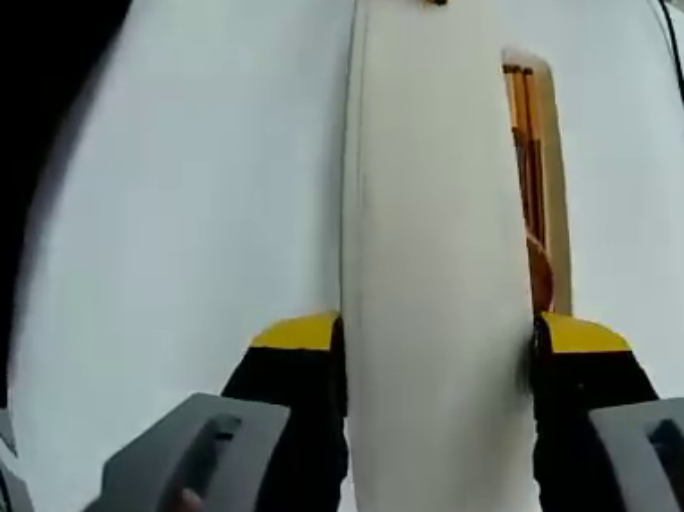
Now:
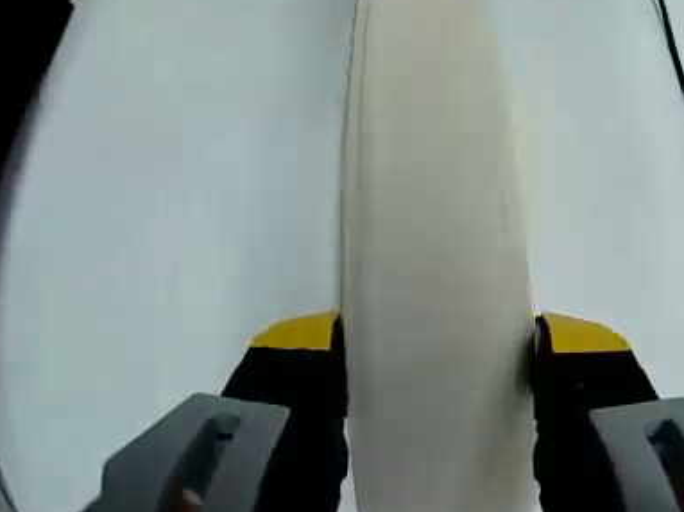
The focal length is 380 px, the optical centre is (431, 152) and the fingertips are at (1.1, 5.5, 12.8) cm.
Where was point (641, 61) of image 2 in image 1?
[650, 91]
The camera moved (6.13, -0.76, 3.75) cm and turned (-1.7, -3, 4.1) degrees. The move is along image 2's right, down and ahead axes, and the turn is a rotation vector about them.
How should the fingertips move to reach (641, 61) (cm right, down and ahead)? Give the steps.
Match in image 1: (650, 91)
Lens distortion: too large to triangulate
Depth ≈ 28.3 cm
Right of the camera ≈ 18.1 cm
Down from the camera ≈ -7.8 cm
Offset = (right, down, depth) − fingertips = (18.1, -7.8, 28.3) − (1.1, 5.5, 12.8) = (17.0, -13.3, 15.5) cm
Between the fingers? no
